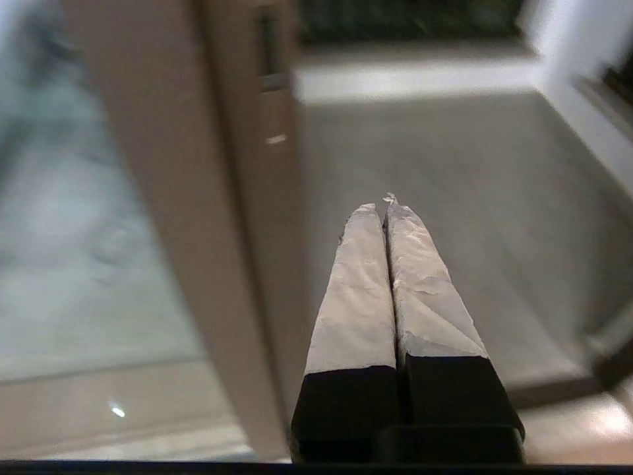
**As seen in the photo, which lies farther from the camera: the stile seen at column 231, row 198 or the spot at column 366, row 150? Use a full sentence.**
Depth comparison of the stile seen at column 231, row 198 and the spot at column 366, row 150: the farther is the spot at column 366, row 150.

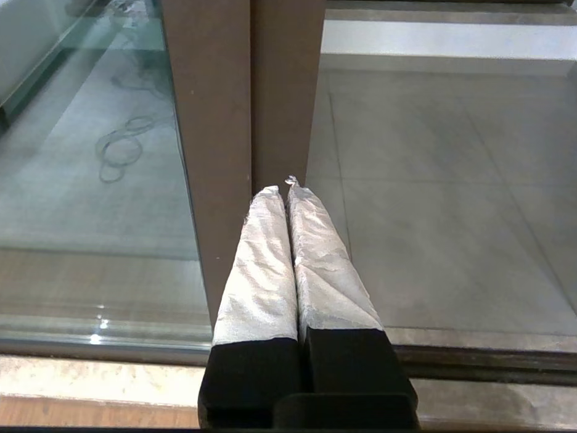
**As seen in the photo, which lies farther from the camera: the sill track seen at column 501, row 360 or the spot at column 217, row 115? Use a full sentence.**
Depth comparison of the sill track seen at column 501, row 360 and the spot at column 217, row 115: the farther is the sill track seen at column 501, row 360.

